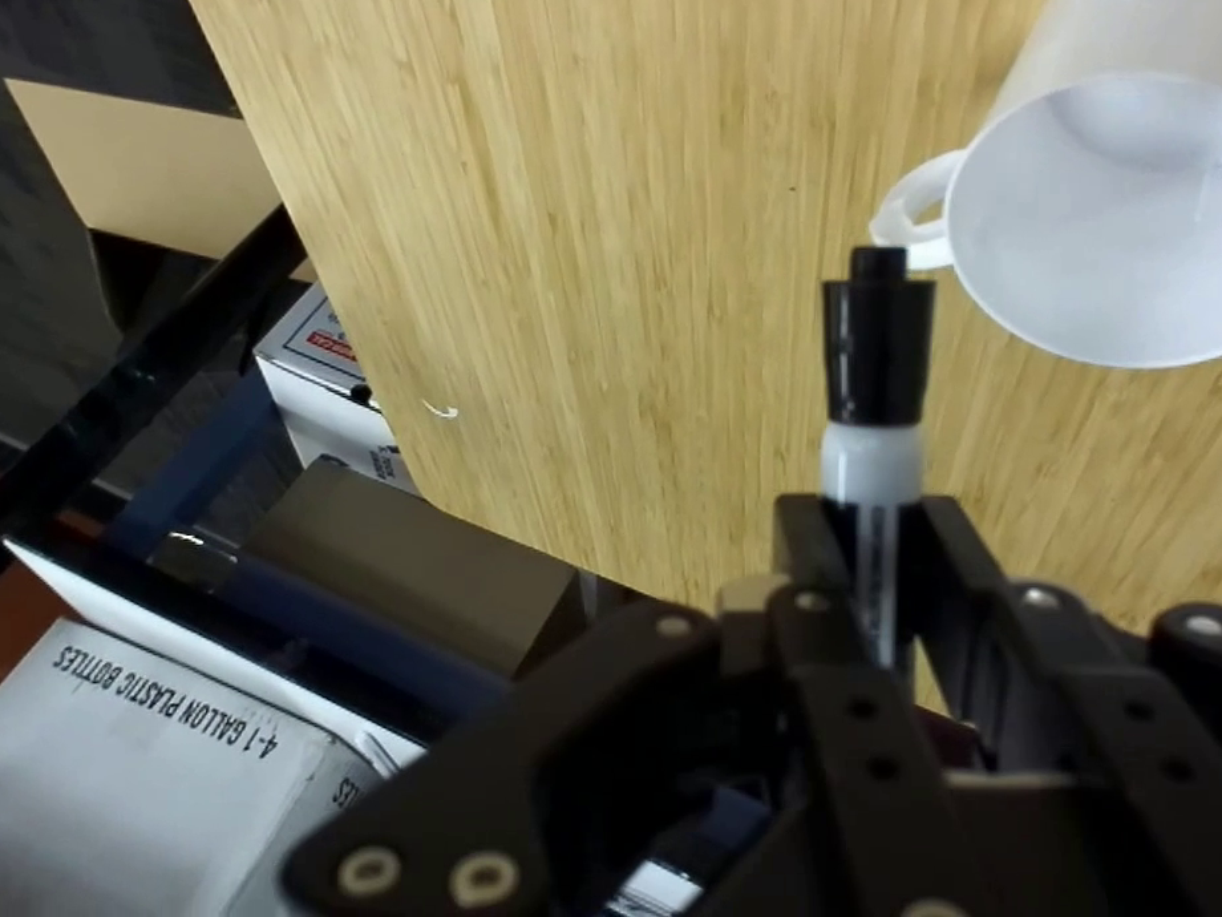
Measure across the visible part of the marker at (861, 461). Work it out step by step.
Actual span ≈ 1.6 cm
Endpoints: (821, 459), (920, 465)
Span in pixels = sqrt((920 - 821)^2 + (465 - 459)^2) = 99 px
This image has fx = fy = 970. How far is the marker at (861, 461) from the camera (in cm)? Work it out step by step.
Depth = focal length * actual span / span in pixels = 970 * 1.6 / 99 = 15.7 cm
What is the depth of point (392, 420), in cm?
59.0
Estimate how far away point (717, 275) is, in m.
0.372
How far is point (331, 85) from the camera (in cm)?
38.4
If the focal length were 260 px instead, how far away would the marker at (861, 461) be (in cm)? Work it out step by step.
Depth = focal length * actual span / span in pixels = 260 * 1.6 / 99 = 4.2 cm
